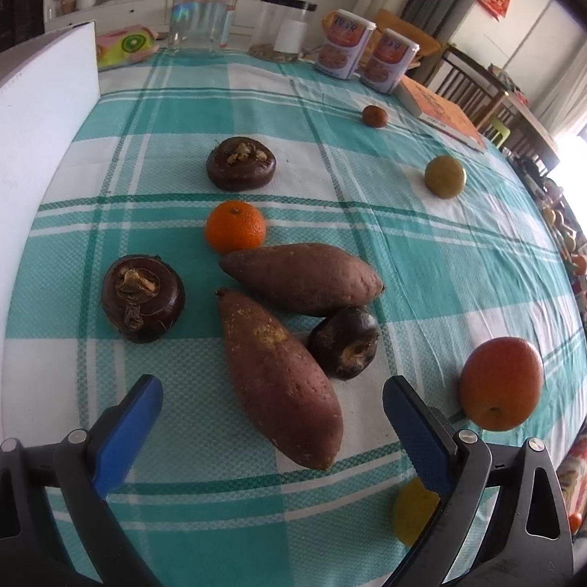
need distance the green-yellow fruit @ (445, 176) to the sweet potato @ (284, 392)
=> 10.7 in
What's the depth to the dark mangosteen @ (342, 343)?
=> 5.1 in
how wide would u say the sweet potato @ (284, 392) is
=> 1.5 in
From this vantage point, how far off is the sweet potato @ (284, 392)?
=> 4.3 in
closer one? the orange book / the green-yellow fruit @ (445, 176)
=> The green-yellow fruit
